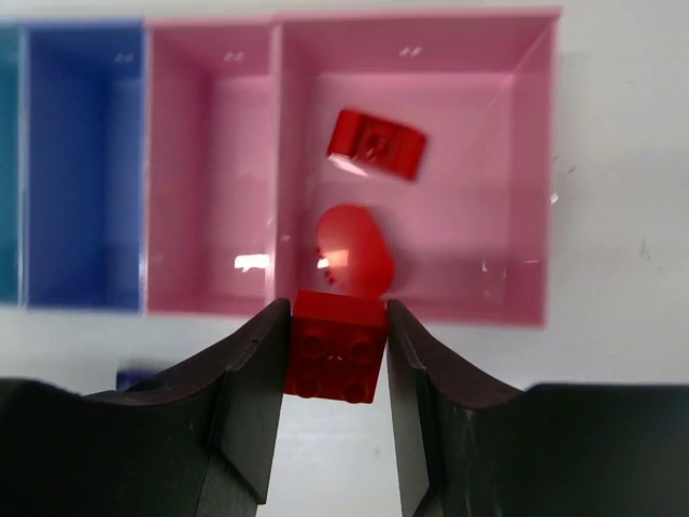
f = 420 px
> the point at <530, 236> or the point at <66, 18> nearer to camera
Closer: the point at <530, 236>
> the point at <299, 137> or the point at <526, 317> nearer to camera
Closer: the point at <526, 317>
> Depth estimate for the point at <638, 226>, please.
Maybe 28.4 cm.
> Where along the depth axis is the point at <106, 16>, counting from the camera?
The camera is 30.8 cm from the point at <106, 16>.
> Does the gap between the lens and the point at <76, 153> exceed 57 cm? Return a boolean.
false
